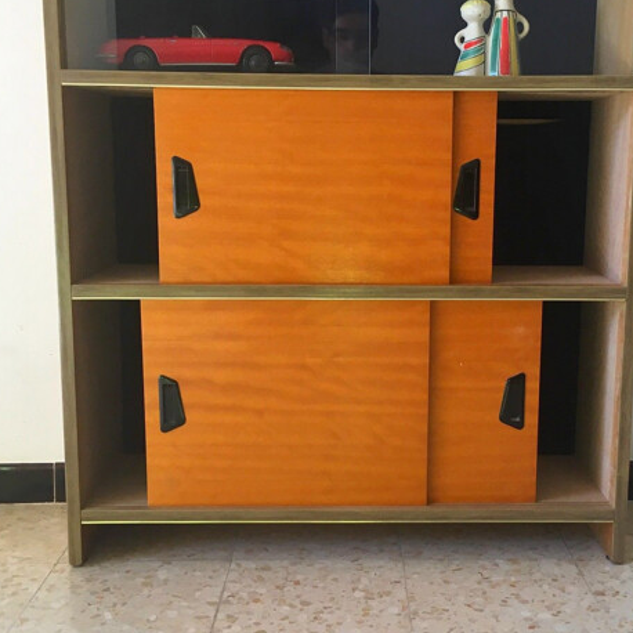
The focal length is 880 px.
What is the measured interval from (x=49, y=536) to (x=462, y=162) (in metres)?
1.31

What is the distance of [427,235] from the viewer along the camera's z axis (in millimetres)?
1869

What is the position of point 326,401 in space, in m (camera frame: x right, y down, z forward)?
(0.02, 0.19, 1.92)

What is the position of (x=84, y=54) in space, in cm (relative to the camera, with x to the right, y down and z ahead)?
(-48, -54, 186)

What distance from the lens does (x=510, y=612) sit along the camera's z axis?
1734mm

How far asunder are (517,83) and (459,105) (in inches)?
5.0

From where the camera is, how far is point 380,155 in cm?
184

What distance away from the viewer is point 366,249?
1875mm

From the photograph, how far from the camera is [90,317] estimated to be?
2025 mm

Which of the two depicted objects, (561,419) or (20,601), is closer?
(20,601)

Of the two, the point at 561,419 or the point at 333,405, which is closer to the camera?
the point at 333,405

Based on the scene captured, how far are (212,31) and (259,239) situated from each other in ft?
1.53

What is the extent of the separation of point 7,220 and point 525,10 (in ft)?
4.46

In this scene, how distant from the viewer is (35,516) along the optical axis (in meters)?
2.28

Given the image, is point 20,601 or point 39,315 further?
point 39,315

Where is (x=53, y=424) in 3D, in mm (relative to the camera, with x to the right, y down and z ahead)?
(-677, 280, 2331)

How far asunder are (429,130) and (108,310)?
88 centimetres

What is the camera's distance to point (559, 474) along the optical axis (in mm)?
2114

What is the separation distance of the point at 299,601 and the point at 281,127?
38.3 inches

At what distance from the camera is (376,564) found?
196cm

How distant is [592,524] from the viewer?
209cm
